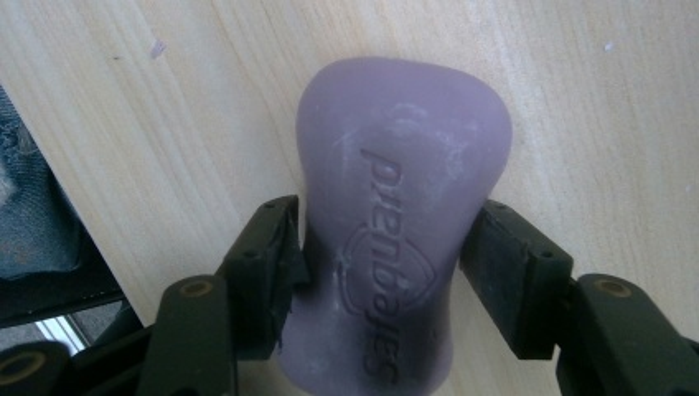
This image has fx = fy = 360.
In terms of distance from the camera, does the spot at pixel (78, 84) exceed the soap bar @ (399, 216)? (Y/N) Y
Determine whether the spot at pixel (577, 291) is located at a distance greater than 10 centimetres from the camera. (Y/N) N
